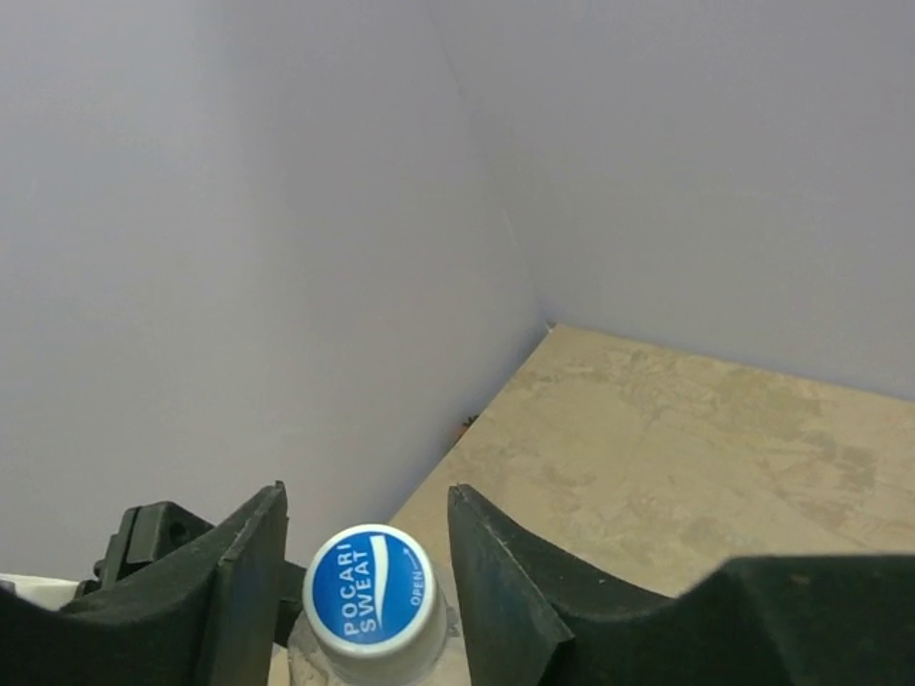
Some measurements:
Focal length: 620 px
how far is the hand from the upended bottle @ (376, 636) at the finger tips 1 inch
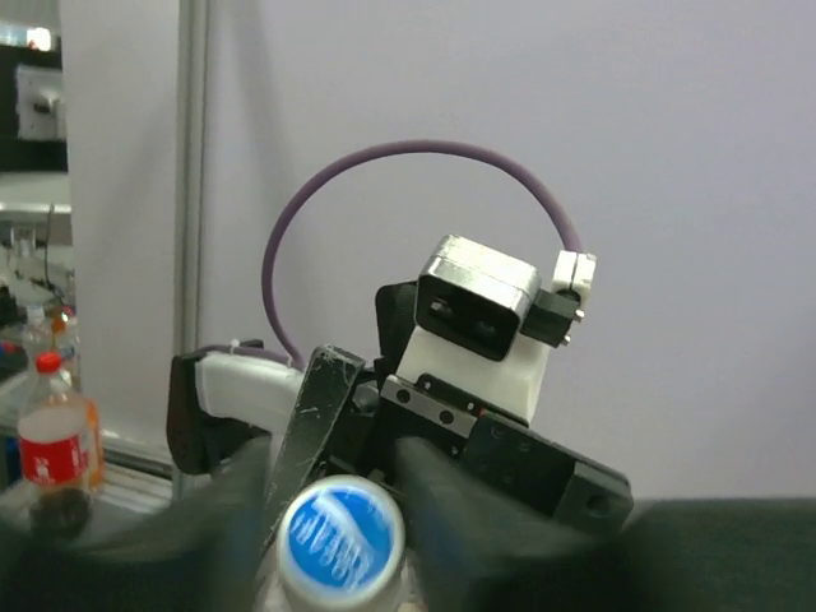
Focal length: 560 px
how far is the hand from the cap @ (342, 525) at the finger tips 1 inch
